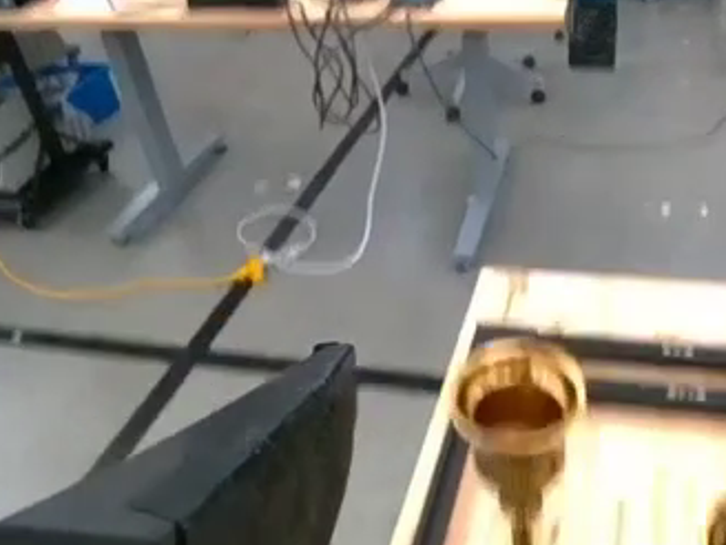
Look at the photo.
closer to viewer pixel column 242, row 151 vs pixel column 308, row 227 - pixel column 308, row 227
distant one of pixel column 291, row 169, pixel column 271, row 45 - pixel column 271, row 45
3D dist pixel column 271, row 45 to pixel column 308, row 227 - 6.0ft
